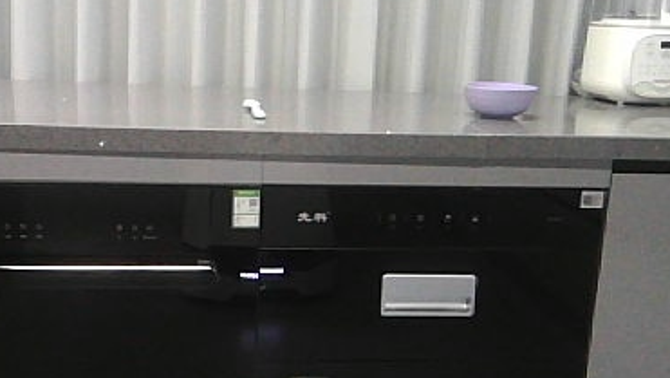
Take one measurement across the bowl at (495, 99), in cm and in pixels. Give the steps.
Actual size ≈ 11.2 cm
Edges: (466, 99), (531, 99)
Apparent size = 531 - 466 = 65 px
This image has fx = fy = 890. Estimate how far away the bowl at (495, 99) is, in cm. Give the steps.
Distance = focal length · actual size / apparent size = 890 · 11.2 / 65 = 153.4 cm
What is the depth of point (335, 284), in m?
1.49
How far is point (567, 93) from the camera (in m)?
2.07
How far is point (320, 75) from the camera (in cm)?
203.6
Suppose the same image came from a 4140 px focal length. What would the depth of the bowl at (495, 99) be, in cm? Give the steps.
Distance = focal length · actual size / apparent size = 4140 · 11.2 / 65 = 713.4 cm
